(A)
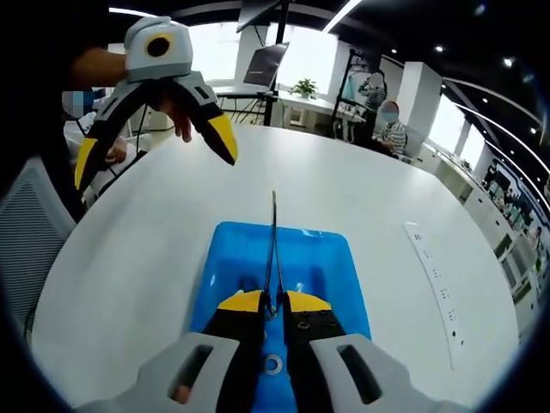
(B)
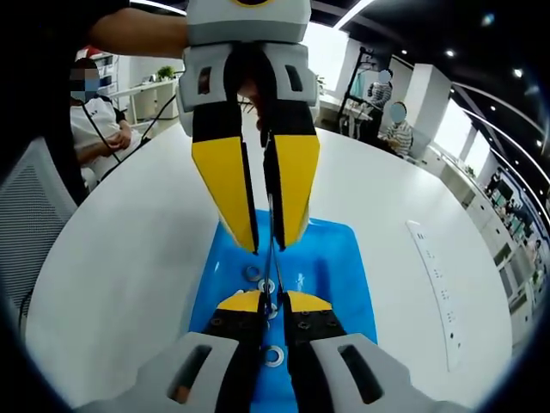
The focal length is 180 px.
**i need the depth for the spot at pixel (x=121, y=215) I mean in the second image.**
0.177 m.

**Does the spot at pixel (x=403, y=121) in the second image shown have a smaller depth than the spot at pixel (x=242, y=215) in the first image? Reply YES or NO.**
NO.

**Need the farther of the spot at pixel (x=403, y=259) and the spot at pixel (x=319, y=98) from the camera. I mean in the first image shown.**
The spot at pixel (x=319, y=98).

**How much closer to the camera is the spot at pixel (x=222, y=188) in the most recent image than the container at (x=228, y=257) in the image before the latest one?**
0.105 m.

